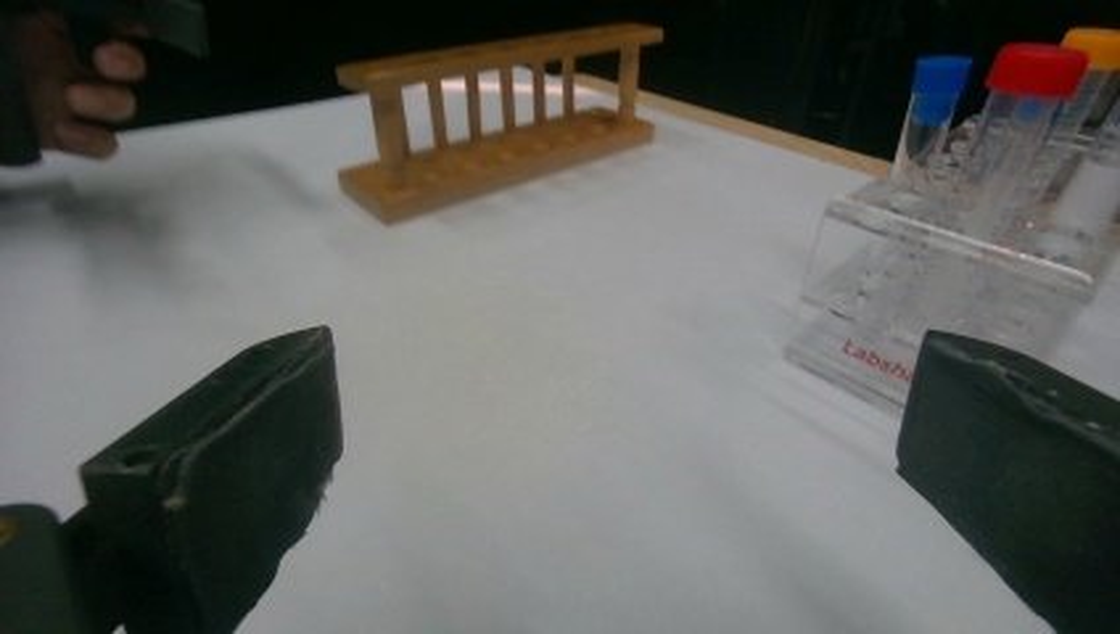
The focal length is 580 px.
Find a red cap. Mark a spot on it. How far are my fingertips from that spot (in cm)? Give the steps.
Where the fingertips would meet: at (604, 349), depth ≈ 11.2 cm
Red cap: at (1036, 70), depth ≈ 15.7 cm
Forward = object depth - fingertip depth = 15.7 - 11.2 = 4.5 cm
Right of the fingertips ≈ 12.2 cm
Down from the fingertips ≈ -7.4 cm
Straight-line distance = sqrt(forward^2 + right^2 + down^2) = sqrt(4.5^2 + 12.2^2 + (-7.4)^2) = 15.0 cm
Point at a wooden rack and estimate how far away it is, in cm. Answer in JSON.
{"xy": [413, 180], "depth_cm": 36.7}
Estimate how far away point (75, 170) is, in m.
0.424
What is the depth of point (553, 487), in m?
0.192
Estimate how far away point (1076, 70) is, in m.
0.156
